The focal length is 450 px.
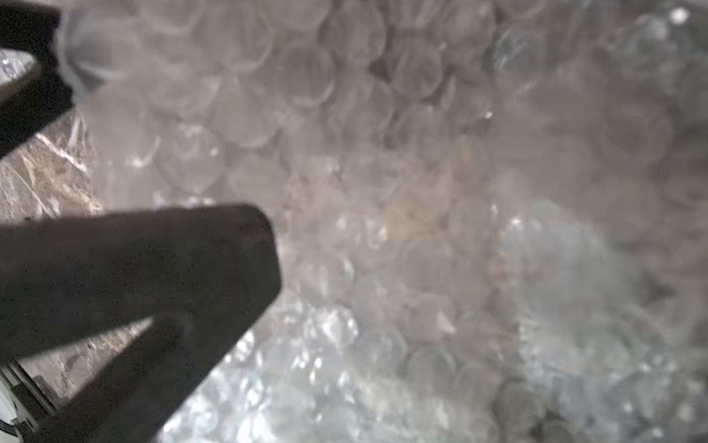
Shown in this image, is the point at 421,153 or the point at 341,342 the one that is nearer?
the point at 421,153

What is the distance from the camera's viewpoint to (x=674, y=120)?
0.06 metres

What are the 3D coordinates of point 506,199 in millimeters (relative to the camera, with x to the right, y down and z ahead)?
(28, -4, 83)

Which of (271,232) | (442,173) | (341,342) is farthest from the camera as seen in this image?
(341,342)

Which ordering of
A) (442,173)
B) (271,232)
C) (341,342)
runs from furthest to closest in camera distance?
(341,342)
(442,173)
(271,232)

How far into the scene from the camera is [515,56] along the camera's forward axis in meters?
0.07

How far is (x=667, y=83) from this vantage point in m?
0.06

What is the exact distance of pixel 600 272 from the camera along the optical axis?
75 millimetres

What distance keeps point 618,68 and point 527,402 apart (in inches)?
2.37

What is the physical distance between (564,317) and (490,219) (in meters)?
0.02

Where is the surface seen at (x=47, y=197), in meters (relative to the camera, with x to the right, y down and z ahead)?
(-0.160, -0.011, 0.239)

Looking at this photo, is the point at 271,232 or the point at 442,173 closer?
the point at 271,232

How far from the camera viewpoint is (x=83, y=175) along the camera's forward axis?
0.653ft

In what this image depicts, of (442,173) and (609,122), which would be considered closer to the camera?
(609,122)

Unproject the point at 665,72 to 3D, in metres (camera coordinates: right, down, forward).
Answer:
(0.044, -0.019, 0.063)

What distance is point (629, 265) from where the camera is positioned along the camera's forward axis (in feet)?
0.23

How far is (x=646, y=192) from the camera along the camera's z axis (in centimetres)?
6.8

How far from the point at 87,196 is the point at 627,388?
0.21 m

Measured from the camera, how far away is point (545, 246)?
80mm

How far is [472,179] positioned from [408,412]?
0.06 metres

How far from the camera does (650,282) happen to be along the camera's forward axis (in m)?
0.07
